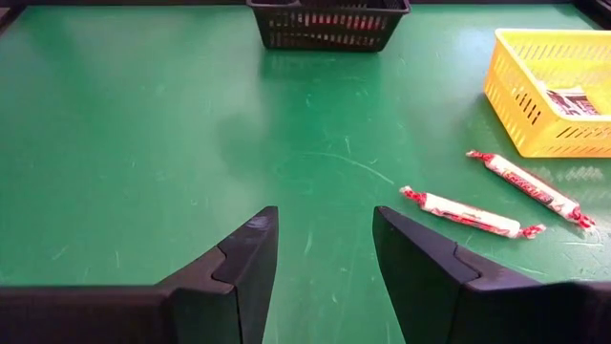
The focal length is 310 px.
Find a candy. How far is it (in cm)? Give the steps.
Location: (461, 213)
Opposite edges: (407, 197), (535, 234)
Apparent size = √((535 − 407)² + (234 − 197)²) = 133 px
True size ≈ 8.7 cm
Depth = focal length × true size ÷ apparent size = 310 × 8.7 ÷ 133 = 20.3 cm
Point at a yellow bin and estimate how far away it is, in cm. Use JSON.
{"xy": [552, 58], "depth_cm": 28.6}
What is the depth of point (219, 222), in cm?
21.1
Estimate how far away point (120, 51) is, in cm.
32.6
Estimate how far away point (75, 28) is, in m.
0.350
